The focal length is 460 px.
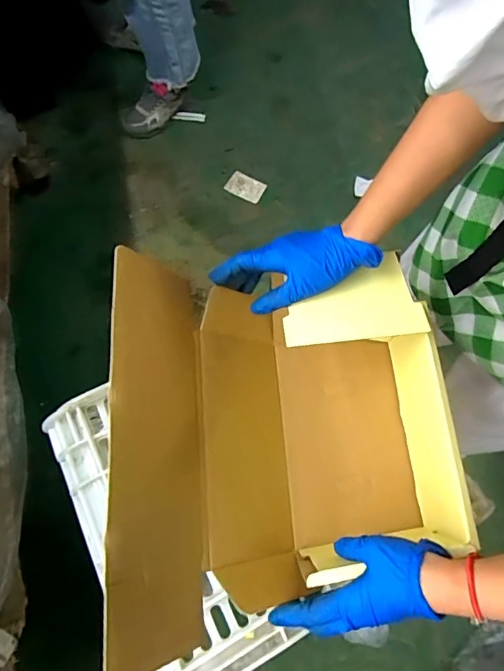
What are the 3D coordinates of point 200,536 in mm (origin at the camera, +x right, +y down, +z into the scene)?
(-43, 173, 400)

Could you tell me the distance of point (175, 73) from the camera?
1.296 metres

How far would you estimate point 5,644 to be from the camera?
0.746 m

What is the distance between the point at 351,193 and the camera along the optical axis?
1282mm

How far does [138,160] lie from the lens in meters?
1.367

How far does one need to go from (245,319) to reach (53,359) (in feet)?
2.685

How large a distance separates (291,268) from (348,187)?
97.8 cm

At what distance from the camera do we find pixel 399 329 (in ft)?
1.361

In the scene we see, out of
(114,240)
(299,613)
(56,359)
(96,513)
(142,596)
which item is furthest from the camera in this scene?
(114,240)

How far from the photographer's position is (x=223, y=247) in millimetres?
1266

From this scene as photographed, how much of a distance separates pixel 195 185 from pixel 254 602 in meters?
1.158

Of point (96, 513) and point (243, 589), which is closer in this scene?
point (243, 589)

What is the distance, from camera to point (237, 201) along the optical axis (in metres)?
1.309

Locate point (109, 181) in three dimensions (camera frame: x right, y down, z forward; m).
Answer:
(-0.416, -0.453, 1.345)

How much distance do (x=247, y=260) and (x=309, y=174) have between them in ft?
3.284

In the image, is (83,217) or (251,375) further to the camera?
(83,217)

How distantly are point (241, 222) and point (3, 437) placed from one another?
795 millimetres

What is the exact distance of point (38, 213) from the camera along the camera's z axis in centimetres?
125.6

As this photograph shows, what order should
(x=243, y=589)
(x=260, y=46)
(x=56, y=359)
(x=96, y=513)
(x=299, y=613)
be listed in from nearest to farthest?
1. (x=299, y=613)
2. (x=243, y=589)
3. (x=96, y=513)
4. (x=56, y=359)
5. (x=260, y=46)

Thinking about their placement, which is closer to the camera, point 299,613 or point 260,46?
point 299,613

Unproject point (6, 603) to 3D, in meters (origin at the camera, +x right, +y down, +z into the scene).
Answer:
(-0.393, 0.431, 0.763)

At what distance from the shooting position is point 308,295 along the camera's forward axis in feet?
1.404

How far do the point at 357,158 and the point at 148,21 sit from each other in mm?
657
